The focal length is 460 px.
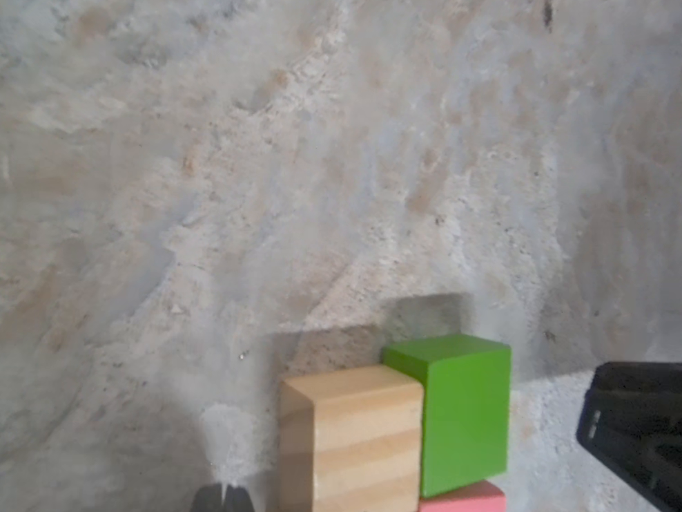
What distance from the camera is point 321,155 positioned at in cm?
11.2

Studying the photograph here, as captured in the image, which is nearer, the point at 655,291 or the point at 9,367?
the point at 9,367

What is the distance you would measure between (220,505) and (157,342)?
31 millimetres

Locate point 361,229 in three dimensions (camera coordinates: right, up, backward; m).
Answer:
(0.003, 0.006, -0.121)

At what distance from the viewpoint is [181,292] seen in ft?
0.304

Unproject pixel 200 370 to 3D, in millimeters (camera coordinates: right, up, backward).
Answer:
(-31, -23, -97)

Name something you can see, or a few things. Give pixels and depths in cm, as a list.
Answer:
- plain tan block [351,448]: 10.6 cm

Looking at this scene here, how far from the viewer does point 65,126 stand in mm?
76

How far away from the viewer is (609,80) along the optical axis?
0.595 feet

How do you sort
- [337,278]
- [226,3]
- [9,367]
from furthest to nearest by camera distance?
[337,278] > [226,3] > [9,367]

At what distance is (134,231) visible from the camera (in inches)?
3.37

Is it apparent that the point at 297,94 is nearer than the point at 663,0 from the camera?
Yes

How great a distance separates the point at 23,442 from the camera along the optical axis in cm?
7.5

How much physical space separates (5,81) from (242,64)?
0.157 ft

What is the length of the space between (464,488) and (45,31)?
140 millimetres

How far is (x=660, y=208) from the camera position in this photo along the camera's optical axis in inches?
8.14

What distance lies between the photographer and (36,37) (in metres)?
0.072

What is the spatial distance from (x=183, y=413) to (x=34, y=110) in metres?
0.064
